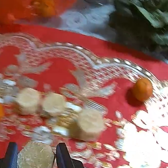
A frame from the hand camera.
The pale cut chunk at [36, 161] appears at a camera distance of 0.098 meters.
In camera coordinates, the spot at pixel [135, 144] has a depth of 0.179 meters.
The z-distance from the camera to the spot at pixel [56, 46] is 0.276 meters.
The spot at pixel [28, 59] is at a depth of 0.256 meters.
